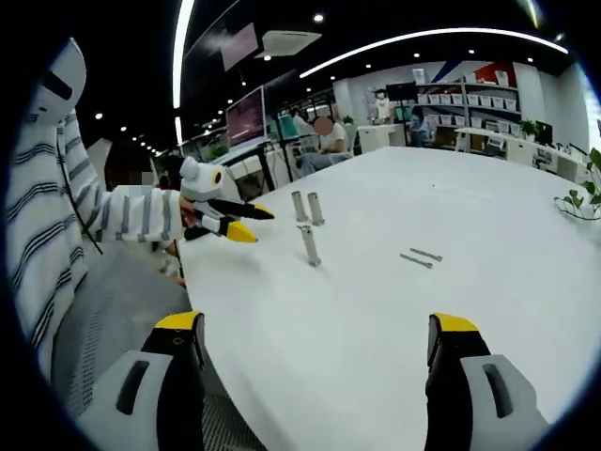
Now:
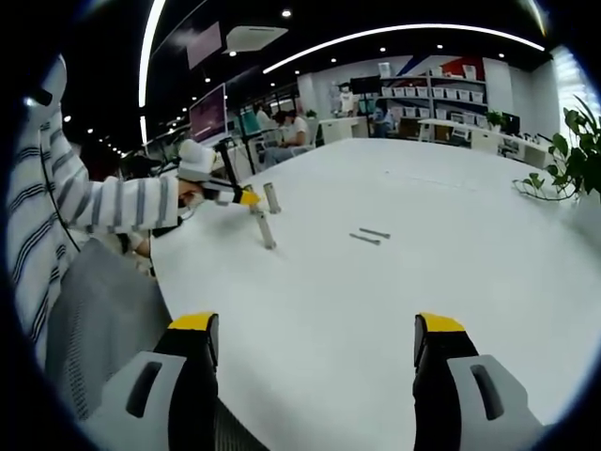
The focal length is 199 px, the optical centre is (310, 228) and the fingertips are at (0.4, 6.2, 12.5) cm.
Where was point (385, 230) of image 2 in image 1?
[436, 252]
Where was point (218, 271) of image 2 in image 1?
[256, 285]
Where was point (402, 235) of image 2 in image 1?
[451, 256]
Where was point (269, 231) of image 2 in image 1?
[314, 246]
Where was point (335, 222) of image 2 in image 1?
[382, 238]
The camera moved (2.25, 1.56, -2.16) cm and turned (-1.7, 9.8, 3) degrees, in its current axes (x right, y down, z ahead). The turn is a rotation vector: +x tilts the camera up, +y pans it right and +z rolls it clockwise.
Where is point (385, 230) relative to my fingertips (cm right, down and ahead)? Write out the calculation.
Same point in image 1: (436, 252)
Lens distortion: too large to triangulate
Depth by eye ≈ 30.3 cm
Right of the camera ≈ 12.0 cm
Down from the camera ≈ 0.3 cm
From the fingertips = (right, down, depth) - fingertips = (12.0, 0.3, 30.3) - (0.4, 6.2, 12.5) = (11.6, -5.9, 17.8) cm
If I closed now, would that point be between the fingertips? no
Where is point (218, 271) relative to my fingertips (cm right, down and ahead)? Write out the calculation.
Same point in image 1: (256, 285)
Lens distortion: small
Corrected for the turn = (256, 285) rotated by (1.7, -9.8, -3) degrees = (221, 286)
Parallax in y = 286 - 271 = 15 px
Pixels from centre = 286 - 228 = 58 px
Depth = (focal length × move down - pixels from centre × move ahead) / parallax = (199 × 1.56 - 58 × (-2.16)) / 15 = (310.44 - (-125.28)) / 15 = 435.72 / 15 = 29.0 cm
Right of the camera ≈ -14.7 cm
Down from the camera ≈ 6.8 cm
From the fingertips = (right, down, depth) - fingertips = (-14.7, 6.8, 29.0) - (0.4, 6.2, 12.5) = (-15.1, 0.6, 16.5) cm
If I closed now, would that point be between the fingertips? no
